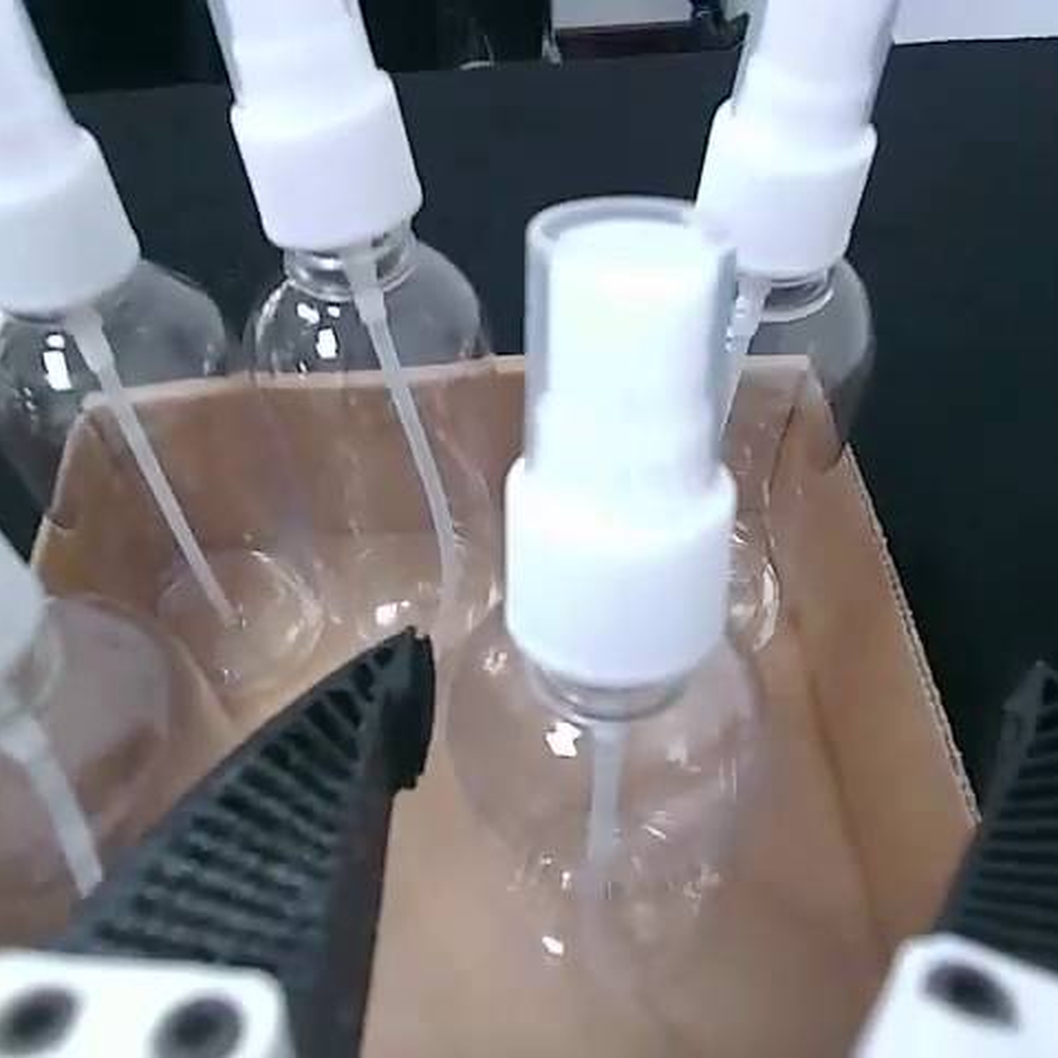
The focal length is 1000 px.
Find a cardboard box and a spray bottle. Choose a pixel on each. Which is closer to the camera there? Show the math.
Cardboard box: pixel (860, 821), depth ≈ 20.0 cm
Spray bottle: pixel (371, 325), depth ≈ 16.0 cm
Depths: 16.0 < 20.0
Answer: spray bottle
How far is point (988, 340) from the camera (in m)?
0.279
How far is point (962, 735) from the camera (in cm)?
21.4
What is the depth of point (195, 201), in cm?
34.1
